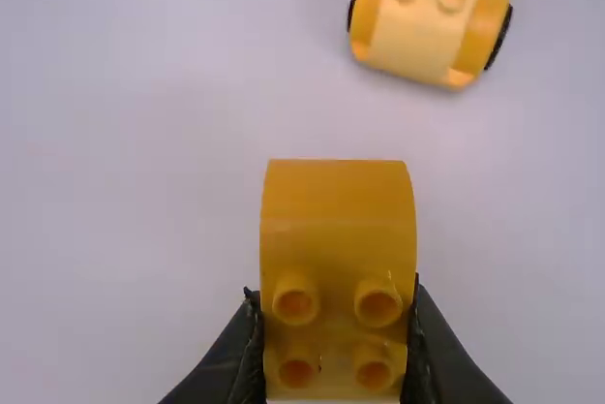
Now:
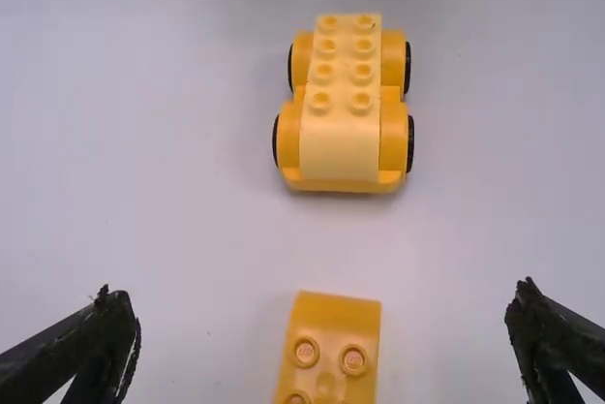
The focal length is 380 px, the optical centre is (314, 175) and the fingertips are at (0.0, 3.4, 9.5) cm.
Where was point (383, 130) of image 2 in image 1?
[469, 30]
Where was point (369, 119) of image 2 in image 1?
[455, 19]
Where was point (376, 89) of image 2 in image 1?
out of view
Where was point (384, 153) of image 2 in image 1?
[463, 55]
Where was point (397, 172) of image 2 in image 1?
[470, 76]
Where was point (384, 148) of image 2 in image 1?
[464, 50]
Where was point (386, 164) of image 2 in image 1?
[462, 64]
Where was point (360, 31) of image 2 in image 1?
out of view
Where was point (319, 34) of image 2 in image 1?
out of view
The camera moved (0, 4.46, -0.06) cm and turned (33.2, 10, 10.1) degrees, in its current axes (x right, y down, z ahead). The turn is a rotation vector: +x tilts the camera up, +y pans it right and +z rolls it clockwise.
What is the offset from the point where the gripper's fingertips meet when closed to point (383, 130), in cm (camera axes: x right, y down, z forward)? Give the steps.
Same point in image 1: (469, 30)
Lens distortion: small
With the camera's turn undone = (469, 30) rotated by (-33.2, -10, -10.1) degrees = (383, 242)
Disparity in y = 242 - 130 = 112 px
Pixels from centre = 242 - 175 = 67 px
Depth = (focal length * move down - pixels from centre * move ahead) / disparity = (380 * 4.46 - 67 * (-0.06)) / 112 = (1694.8 - (-4.02)) / 112 = 1698.82 / 112 = 15.2 cm
Right of the camera = (x - centre x) * depth / focal length = (383 - 314) * 15.2 / 380 = 2.8 cm
Down from the camera = (y - centre y) * depth / focal length = (130 - 175) * 15.2 / 380 = -1.8 cm
Offset = (right, down, depth) - fingertips = (2.8, -1.8, 15.2) - (0.0, 3.4, 9.5) = (2.8, -5.2, 5.7) cm
Would the fingertips close on that exact spot? no
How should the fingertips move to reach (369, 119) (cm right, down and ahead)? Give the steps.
Same point in image 1: (455, 19)
Lens distortion: small
With the camera's turn undone = (455, 19) rotated by (-33.2, -10, -10.1) degrees = (368, 235)
Disparity in y = 235 - 119 = 116 px
Pixels from centre = 235 - 175 = 60 px
Depth = (focal length * move down - pixels from centre * move ahead) / disparity = (380 * 4.46 - 60 * (-0.06)) / 116 = (1694.8 - (-3.6)) / 116 = 1698.4 / 116 = 14.6 cm
Right of the camera = (x - centre x) * depth / focal length = (369 - 314) * 14.6 / 380 = 2.1 cm
Down from the camera = (y - centre y) * depth / focal length = (119 - 175) * 14.6 / 380 = -2.2 cm
Offset = (right, down, depth) - fingertips = (2.1, -2.2, 14.6) - (0.0, 3.4, 9.5) = (2.1, -5.6, 5.1) cm
Would the fingertips close on that exact spot? no
